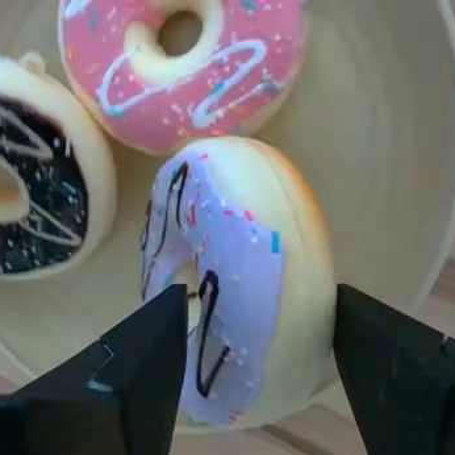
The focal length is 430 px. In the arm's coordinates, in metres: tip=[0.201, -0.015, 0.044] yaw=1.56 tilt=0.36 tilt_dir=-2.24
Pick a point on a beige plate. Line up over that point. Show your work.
Beige plate: pixel (426, 157)
Spot straight below the gripper: (268, 308)
Error right in the picture ≈ 0.042 m
Error up in the picture ≈ 0.039 m
Picture right, in the arm's axes = (cos(yaw), sin(yaw)) = (cos(1.56), sin(1.56)) = (0.011, 1.000)
Picture up, in the arm's axes = (-sin(yaw), cos(yaw)) = (-1.000, 0.011)
Move = error right × picture right + error up × picture up = 0.042 × (0.011, 1.000) + 0.039 × (-1.000, 0.011) = (-0.039, 0.042) m
New position = tip + move = (0.201, -0.015) + (-0.039, 0.042) = (0.162, 0.027) m
Length of the move = √((-0.039)² + 0.042²) = 0.057 m
Lined up to begin with (within 0.02 m)? 0.057 ≥ 0.02, so no
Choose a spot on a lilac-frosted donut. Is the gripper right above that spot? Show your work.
Lilac-frosted donut: pixel (236, 275)
Spot straight below the gripper: (268, 308)
Error right in the picture ≈ -0.002 m
Error up in the picture ≈ 0.013 m
Picture right, in the arm's axes = (cos(yaw), sin(yaw)) = (cos(1.56), sin(1.56)) = (0.011, 1.000)
Picture up, in the arm's axes = (-sin(yaw), cos(yaw)) = (-1.000, 0.011)
Move = error right × picture right + error up × picture up = -0.002 × (0.011, 1.000) + 0.013 × (-1.000, 0.011) = (-0.013, -0.002) m
New position = tip + move = (0.201, -0.015) + (-0.013, -0.002) = (0.188, -0.017) m
Length of the move = √((-0.013)² + (-0.002)²) = 0.013 m
Lined up (within 0.02 m)? 0.013 < 0.02, so yes
